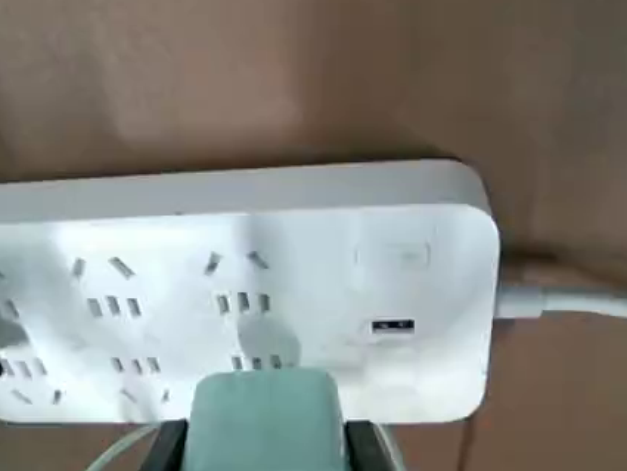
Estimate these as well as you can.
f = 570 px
Depth to the USB port, please. Tell me briefly.

Looks like 6.8 inches.

What's the depth of the white power strip at (x=347, y=232) in this frame? Tell me briefly.

It's 6.1 inches away.

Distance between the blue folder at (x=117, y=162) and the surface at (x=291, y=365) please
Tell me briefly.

I can't see the blue folder here.

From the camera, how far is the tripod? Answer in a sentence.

This image doesn't seem to have a tripod in it.

